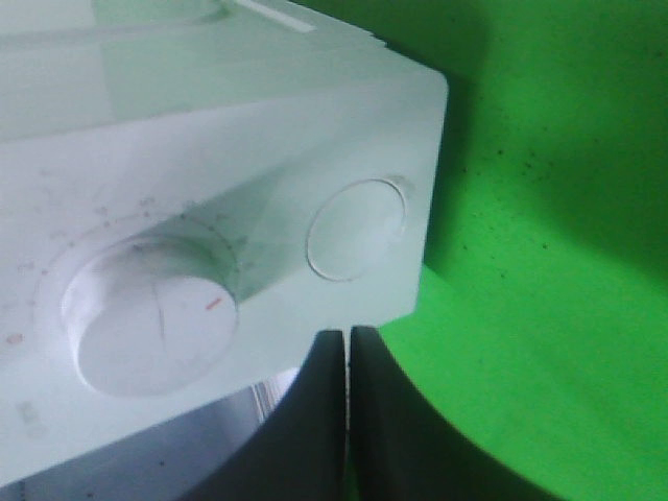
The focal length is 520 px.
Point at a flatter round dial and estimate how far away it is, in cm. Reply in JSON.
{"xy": [354, 231], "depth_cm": 14.8}
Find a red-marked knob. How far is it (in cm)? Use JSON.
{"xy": [146, 313], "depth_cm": 11.2}
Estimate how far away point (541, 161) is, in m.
0.139
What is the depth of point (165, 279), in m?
0.111
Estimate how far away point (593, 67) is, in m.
0.121
